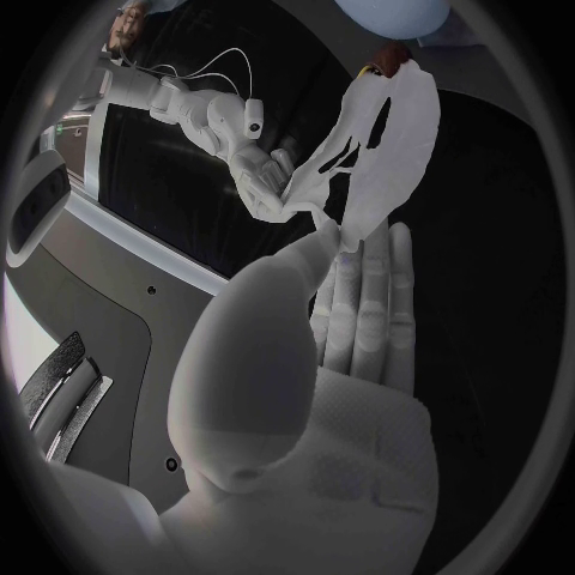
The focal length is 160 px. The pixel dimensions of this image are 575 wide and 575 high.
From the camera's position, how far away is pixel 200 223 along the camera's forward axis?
1233 mm

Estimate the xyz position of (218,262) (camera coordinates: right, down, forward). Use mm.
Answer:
(-695, -201, 1506)

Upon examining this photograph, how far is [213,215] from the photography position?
47.09 inches

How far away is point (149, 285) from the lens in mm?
1060

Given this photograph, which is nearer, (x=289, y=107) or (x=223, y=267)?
(x=289, y=107)

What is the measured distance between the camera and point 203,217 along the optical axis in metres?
1.20

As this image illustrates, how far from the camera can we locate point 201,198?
1097 mm

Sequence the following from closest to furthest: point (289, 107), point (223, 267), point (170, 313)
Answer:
point (289, 107) → point (170, 313) → point (223, 267)

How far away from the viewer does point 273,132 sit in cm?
91.3

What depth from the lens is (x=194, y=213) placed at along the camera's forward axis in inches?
46.18

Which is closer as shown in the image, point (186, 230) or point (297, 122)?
point (297, 122)

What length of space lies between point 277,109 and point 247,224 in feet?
2.39

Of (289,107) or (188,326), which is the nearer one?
(289,107)

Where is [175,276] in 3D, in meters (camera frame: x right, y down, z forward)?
(-1.023, -0.089, 1.257)

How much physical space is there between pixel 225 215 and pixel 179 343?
0.88 meters

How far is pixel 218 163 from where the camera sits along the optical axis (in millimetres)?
944

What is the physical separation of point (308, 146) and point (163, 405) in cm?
171.8

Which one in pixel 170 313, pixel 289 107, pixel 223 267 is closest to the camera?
pixel 289 107

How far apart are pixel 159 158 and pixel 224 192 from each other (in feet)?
1.91

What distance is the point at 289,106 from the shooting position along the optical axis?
80.2cm

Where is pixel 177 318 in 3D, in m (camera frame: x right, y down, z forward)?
(-0.893, 0.189, 1.122)

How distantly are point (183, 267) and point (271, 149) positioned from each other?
112.8 cm

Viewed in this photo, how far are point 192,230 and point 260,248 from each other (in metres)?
0.64
